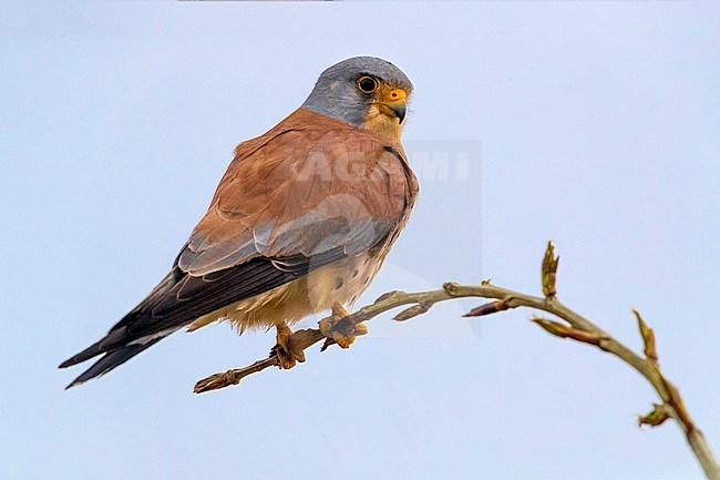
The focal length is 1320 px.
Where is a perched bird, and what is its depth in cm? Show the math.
Location: (289, 220)
Opposite edges: (70, 386), (409, 96)
Apparent size = sqrt((409 - 70)**2 + (386 - 96)**2) = 446 px
Real size ~ 26.5 cm
Depth = focal length * real size / apparent size = 1320 * 26.5 / 446 = 78.4 cm
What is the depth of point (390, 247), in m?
0.818
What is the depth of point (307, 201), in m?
0.769
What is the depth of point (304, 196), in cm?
77.1
